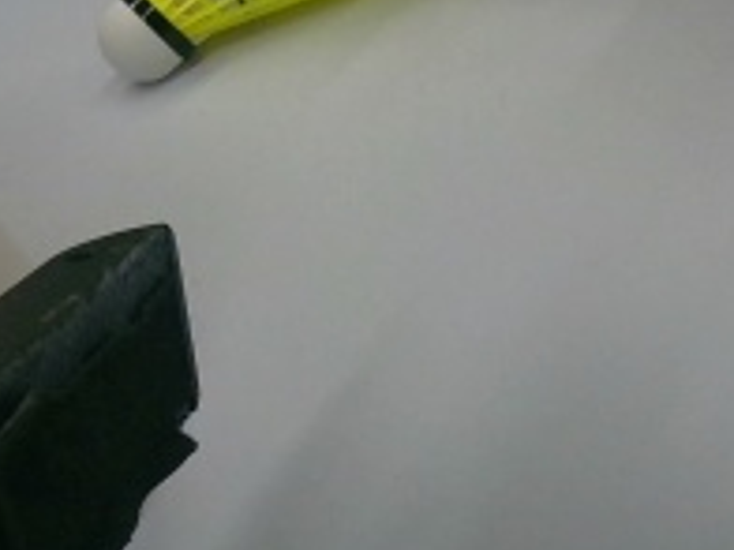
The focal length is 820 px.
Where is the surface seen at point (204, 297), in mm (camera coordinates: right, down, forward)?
(-39, 6, 207)

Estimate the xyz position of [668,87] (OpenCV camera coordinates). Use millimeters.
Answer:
(79, -50, 206)

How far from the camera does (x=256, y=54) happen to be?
0.933 feet

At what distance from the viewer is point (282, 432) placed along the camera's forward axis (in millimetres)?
171

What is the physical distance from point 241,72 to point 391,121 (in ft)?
0.23

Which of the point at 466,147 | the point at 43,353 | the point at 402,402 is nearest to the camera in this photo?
the point at 43,353

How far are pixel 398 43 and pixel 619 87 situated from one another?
0.259 feet

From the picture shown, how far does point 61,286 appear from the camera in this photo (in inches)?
3.53

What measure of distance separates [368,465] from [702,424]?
63mm

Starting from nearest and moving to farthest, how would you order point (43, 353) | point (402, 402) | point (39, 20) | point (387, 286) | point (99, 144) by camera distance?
point (43, 353), point (402, 402), point (387, 286), point (99, 144), point (39, 20)

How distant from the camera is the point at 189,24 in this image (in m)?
0.28

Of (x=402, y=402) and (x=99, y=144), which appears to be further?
(x=99, y=144)

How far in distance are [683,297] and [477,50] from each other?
0.12 m

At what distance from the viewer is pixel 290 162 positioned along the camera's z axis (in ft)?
0.77

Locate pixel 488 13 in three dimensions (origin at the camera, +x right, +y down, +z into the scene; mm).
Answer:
(39, -83, 258)

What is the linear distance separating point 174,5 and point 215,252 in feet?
0.33

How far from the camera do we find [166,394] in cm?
9.8

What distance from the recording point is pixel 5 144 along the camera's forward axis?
29.2 centimetres

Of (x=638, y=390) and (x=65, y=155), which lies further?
(x=65, y=155)

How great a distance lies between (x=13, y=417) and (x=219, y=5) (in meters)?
0.23

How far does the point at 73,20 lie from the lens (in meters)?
0.35

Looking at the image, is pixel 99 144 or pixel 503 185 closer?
pixel 503 185

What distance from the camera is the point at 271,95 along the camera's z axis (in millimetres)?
263
